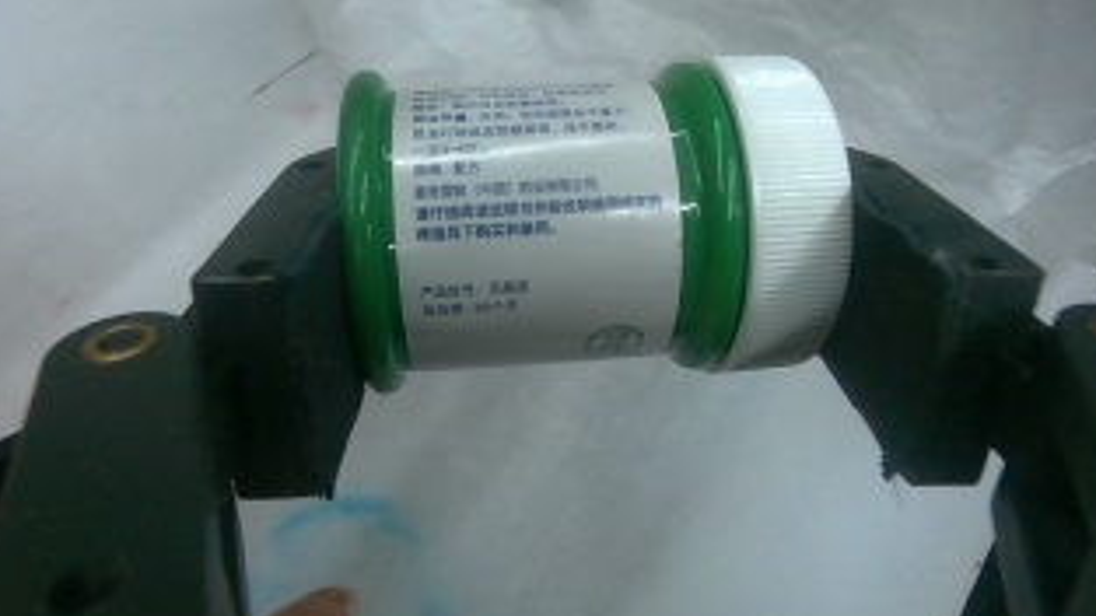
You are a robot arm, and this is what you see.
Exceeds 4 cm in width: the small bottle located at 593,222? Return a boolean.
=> False
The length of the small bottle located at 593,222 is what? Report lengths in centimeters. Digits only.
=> 5.0
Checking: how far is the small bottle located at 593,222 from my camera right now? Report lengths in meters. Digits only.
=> 0.075
